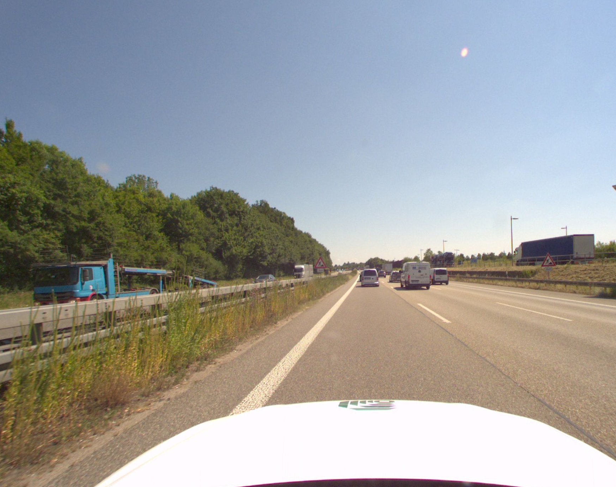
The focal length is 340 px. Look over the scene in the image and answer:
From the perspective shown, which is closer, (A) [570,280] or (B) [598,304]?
(B) [598,304]

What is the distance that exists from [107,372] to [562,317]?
11700 millimetres

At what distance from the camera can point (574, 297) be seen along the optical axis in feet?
51.9

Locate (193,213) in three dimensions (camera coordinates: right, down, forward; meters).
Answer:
(-18.11, -4.58, 60.82)

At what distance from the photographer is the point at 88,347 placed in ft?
14.6

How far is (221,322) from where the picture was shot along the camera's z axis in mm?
7933

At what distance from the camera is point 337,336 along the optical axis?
26.6 ft

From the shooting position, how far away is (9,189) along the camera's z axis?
3152 centimetres

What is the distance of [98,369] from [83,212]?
120 ft

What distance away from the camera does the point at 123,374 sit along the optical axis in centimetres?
470

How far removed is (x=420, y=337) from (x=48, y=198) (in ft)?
122

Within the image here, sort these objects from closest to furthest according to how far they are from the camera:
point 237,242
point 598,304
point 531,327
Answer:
point 531,327 < point 598,304 < point 237,242

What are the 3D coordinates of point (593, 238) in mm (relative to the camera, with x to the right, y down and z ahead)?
(34291, -793, 36481)

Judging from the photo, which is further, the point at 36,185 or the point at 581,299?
the point at 36,185

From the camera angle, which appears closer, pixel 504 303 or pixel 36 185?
pixel 504 303

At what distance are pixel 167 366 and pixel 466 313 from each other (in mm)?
9880

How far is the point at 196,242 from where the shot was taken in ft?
198

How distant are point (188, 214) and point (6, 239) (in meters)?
30.3

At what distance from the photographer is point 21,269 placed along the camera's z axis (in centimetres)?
3108

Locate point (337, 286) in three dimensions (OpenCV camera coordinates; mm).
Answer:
(3086, 4191, 33328)

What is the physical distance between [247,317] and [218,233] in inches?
2347

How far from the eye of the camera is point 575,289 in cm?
1925

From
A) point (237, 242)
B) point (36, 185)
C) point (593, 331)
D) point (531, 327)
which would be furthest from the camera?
point (237, 242)
